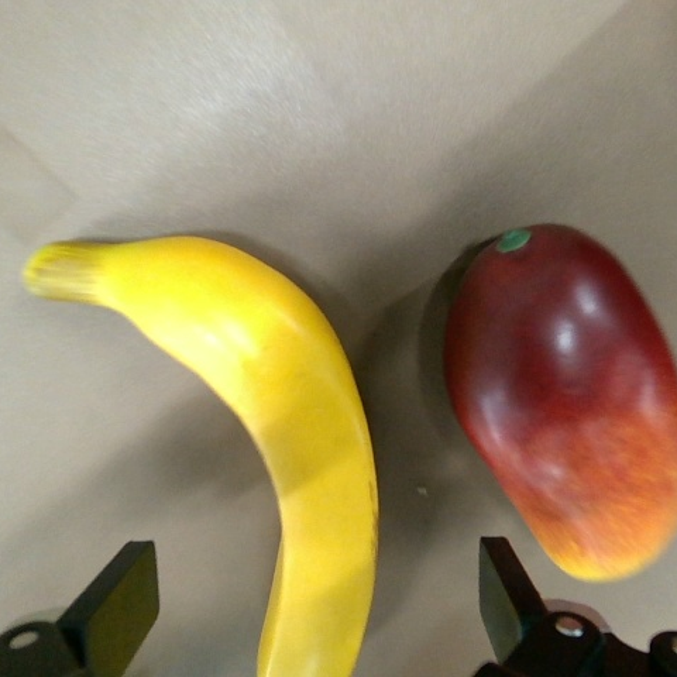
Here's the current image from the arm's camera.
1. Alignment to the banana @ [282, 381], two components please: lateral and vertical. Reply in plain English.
The move is 0.011 m to the left and 0.052 m up.
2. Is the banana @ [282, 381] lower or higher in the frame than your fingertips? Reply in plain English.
The banana @ [282, 381] is higher in the frame.
